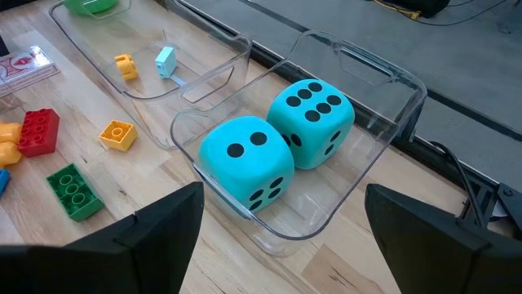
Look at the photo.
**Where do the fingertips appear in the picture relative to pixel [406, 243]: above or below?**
above

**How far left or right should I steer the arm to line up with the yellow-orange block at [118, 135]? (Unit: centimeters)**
left by 19.9

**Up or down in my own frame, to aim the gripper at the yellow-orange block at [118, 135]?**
down

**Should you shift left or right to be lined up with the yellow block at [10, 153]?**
left

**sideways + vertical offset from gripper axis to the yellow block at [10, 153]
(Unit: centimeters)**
left by 31.9, then down by 6.4

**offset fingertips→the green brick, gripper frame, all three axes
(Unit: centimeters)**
left by 21.5, then down by 10.4, then forward by 15.9

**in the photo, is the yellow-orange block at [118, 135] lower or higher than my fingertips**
higher

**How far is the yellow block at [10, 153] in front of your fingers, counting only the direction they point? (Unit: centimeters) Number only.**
20.1

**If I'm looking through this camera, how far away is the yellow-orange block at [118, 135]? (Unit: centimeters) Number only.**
34.7

